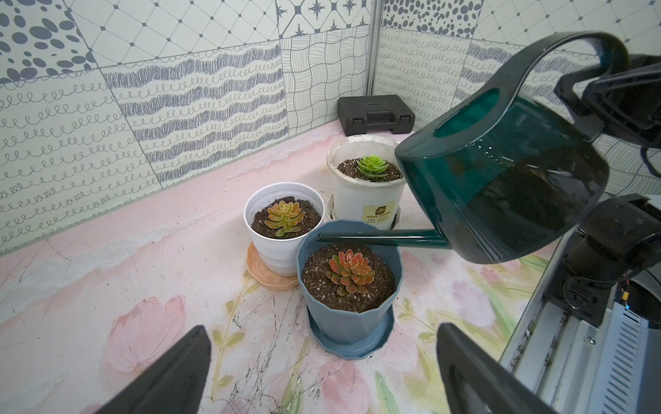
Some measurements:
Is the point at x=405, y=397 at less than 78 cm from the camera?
Yes
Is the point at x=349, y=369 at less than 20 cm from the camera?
No
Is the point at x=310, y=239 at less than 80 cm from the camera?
Yes
